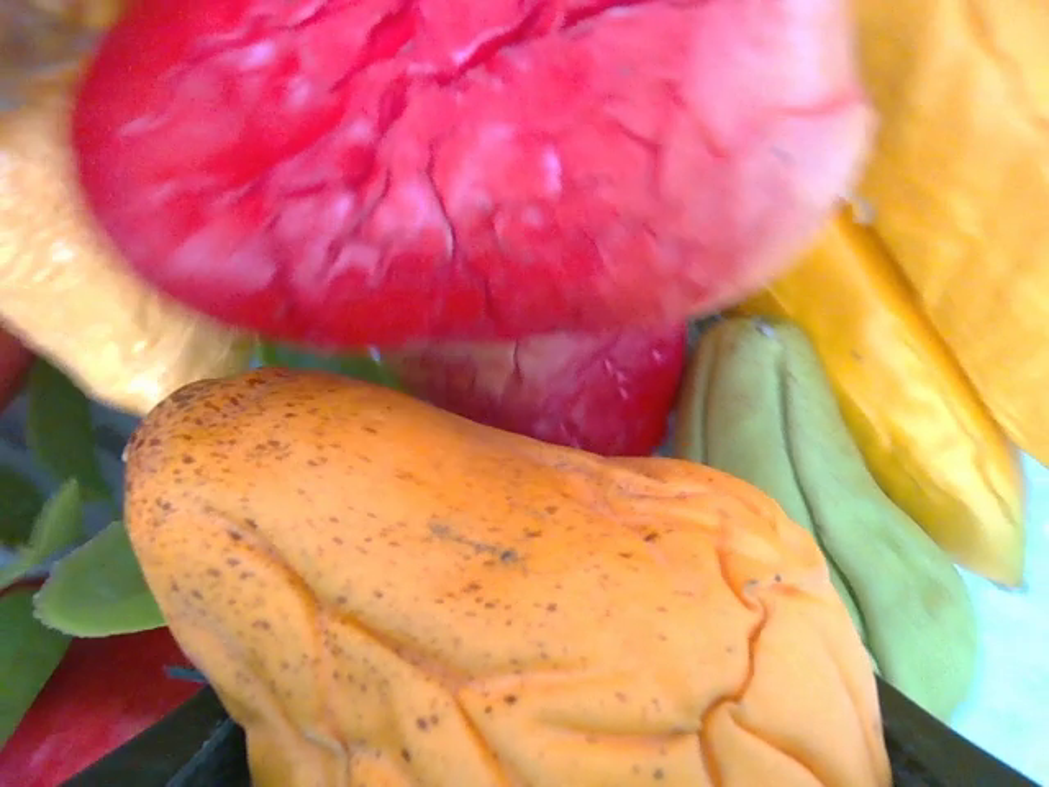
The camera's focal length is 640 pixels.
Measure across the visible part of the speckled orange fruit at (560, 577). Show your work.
Real size ≈ 7.5 cm
Endpoints: (146, 577), (828, 577)
Size in pixels = 828 - 146 = 682 px
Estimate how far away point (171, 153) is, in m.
0.065
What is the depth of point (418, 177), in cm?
6.6
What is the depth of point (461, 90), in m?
0.063
